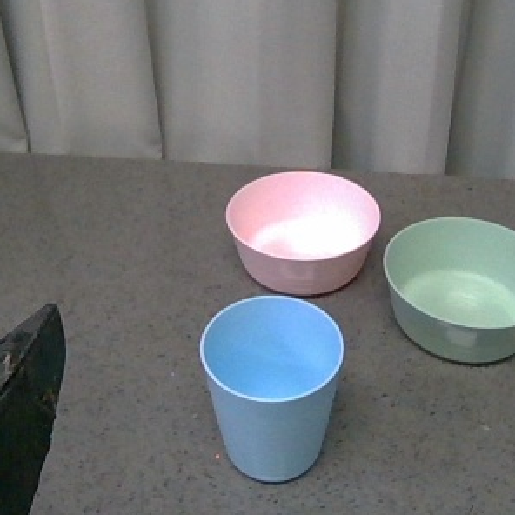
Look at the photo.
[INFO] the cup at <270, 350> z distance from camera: 41.3 centimetres
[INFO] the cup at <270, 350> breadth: 6.3 centimetres
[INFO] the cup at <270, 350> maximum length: 10.0 centimetres
